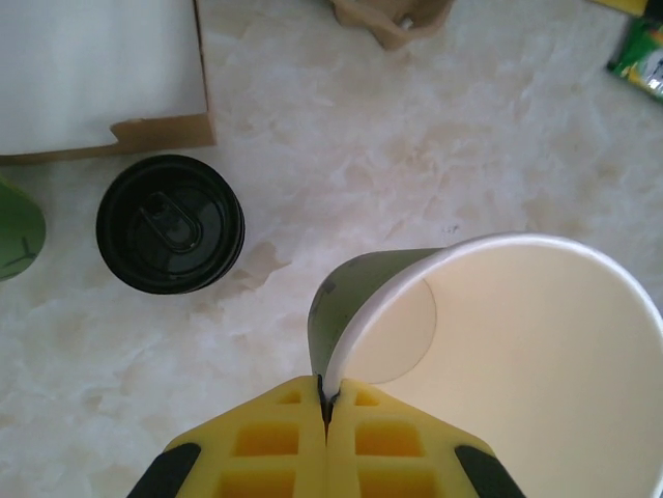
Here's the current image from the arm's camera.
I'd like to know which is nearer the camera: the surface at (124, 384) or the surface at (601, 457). the surface at (601, 457)
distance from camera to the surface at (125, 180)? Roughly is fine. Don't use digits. twenty-six centimetres
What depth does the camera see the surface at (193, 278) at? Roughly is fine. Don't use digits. twenty-five centimetres
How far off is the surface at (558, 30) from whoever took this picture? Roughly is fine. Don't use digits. thirty-eight centimetres
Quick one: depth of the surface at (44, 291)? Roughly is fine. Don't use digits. twenty-eight centimetres
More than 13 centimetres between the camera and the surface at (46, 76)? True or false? true
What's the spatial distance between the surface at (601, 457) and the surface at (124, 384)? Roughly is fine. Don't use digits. twenty-eight centimetres
